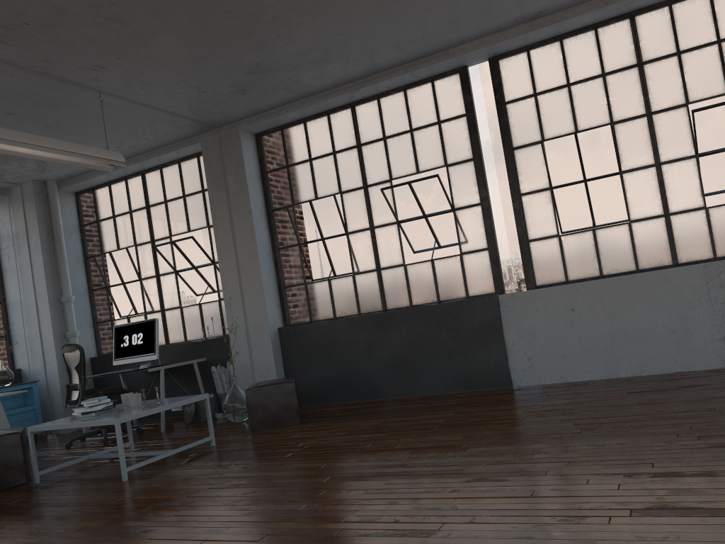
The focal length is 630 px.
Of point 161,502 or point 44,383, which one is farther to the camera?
point 44,383

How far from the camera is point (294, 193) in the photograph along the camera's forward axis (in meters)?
7.13

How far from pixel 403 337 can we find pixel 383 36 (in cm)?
287

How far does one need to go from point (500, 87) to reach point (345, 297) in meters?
2.67

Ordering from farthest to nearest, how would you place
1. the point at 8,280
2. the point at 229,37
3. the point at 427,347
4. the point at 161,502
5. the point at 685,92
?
1. the point at 8,280
2. the point at 427,347
3. the point at 685,92
4. the point at 229,37
5. the point at 161,502

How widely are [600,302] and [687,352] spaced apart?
2.66 ft

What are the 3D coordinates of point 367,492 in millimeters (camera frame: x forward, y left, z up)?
(3231, -24, -1045)

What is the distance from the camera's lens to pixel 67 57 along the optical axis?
4943 mm

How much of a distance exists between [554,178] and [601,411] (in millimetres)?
2430

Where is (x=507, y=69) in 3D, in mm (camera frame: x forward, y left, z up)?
(6042, -1394, 2114)

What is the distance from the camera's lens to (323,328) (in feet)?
22.4

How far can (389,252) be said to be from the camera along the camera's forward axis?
664cm

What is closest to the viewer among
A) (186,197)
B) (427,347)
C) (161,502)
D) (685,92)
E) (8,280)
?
(161,502)

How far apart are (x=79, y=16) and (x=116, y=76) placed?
3.48ft

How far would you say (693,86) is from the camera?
17.6ft

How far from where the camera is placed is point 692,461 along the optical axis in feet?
9.52

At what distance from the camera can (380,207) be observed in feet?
21.9

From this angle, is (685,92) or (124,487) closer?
(124,487)

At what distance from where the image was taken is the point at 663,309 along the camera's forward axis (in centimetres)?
539

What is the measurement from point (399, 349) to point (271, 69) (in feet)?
9.78

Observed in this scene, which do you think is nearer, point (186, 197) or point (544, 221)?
point (544, 221)

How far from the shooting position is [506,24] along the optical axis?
560cm

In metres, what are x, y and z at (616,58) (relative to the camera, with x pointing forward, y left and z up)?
(5.62, -2.27, 2.07)
